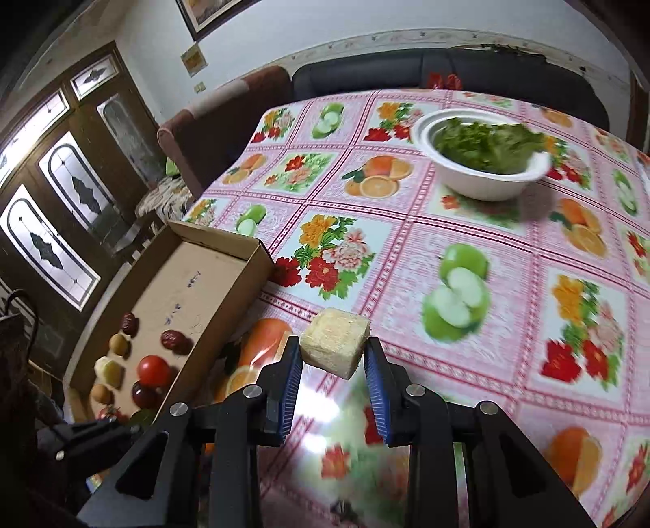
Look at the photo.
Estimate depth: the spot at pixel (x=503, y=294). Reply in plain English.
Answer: The depth is 157 mm.
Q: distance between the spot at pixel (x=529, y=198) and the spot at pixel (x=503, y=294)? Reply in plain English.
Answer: About 135 mm.
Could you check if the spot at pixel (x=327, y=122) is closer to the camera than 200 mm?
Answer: Nope
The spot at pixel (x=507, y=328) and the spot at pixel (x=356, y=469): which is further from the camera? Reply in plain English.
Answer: The spot at pixel (x=507, y=328) is more distant.
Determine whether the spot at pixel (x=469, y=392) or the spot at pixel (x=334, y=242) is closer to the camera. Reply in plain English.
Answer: The closer one is the spot at pixel (x=469, y=392).
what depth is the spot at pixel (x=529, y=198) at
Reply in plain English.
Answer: 197 mm from the camera.
